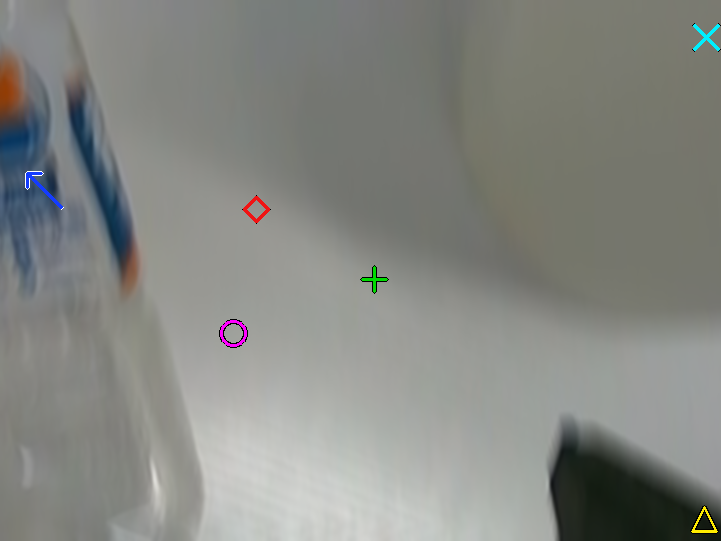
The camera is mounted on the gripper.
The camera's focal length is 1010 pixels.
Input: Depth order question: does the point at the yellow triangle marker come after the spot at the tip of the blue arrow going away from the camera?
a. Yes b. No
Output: b
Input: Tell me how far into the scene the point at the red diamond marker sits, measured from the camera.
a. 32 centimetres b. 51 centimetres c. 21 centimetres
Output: a
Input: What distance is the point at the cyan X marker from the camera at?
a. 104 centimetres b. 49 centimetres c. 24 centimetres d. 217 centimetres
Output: c
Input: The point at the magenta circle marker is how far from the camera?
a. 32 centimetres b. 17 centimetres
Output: a
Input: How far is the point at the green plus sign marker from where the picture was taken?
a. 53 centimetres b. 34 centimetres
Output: b
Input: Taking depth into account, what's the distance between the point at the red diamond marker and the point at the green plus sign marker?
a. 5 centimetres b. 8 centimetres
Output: a
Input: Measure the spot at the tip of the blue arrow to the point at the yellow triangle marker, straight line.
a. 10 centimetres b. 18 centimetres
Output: b
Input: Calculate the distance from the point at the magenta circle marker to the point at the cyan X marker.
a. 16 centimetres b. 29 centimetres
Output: a
